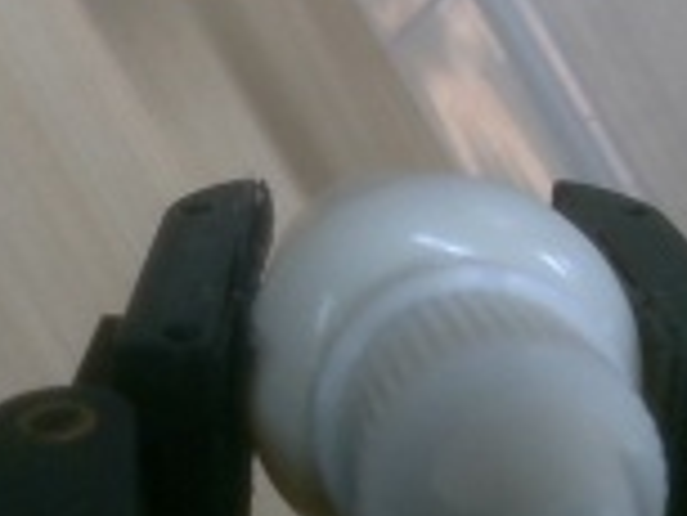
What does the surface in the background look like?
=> Light brown, like wood
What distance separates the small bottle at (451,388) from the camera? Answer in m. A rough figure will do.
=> 0.07 metres.
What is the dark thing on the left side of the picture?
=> It's one of your gripper's black fingers.
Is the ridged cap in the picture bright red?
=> No, it's white.
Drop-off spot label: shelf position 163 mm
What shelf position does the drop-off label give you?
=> The label gives a shelf position of 163 mm.
